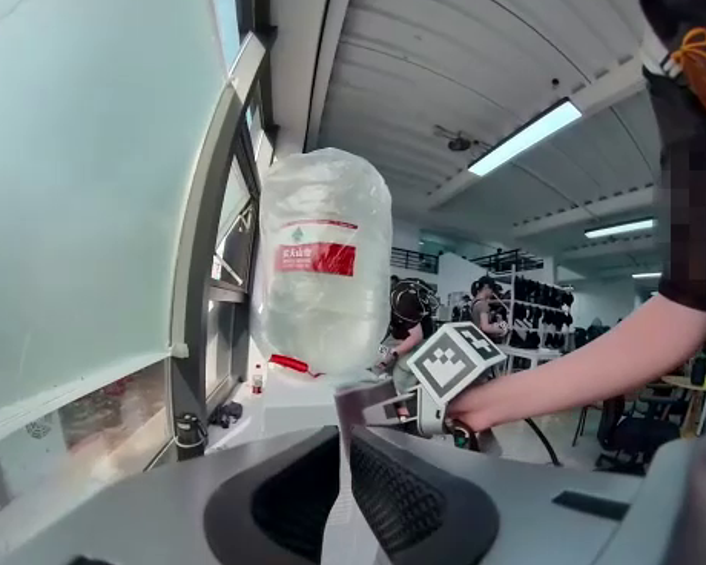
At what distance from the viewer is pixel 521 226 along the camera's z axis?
11.970ft

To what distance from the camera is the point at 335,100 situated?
1883 millimetres

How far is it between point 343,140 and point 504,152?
1622mm

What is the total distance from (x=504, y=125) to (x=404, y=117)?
949 mm

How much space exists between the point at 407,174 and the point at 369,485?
10.835 ft

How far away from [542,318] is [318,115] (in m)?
4.33

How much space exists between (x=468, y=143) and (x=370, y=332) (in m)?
2.10

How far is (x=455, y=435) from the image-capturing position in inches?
8.43

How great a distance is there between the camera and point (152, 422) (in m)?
0.59

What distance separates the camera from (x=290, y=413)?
34.0cm

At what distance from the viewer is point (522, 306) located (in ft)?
10.54

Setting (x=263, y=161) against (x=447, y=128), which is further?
(x=447, y=128)

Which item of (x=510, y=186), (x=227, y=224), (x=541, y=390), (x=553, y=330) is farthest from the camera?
(x=553, y=330)

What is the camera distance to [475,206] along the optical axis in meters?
3.40

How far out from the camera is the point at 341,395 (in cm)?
32.1

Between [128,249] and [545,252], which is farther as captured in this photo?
[545,252]

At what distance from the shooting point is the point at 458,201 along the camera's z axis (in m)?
3.35

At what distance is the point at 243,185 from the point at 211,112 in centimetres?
70.8

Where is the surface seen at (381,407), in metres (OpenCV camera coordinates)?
(0.039, 0.166, 0.281)

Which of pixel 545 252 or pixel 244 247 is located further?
pixel 545 252

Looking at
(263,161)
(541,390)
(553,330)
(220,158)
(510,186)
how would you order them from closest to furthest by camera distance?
(541,390) → (220,158) → (263,161) → (510,186) → (553,330)

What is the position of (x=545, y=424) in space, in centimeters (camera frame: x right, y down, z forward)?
(221.5, 152.3, 190.4)

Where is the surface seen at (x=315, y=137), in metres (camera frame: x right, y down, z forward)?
(-0.361, -1.470, 2.169)
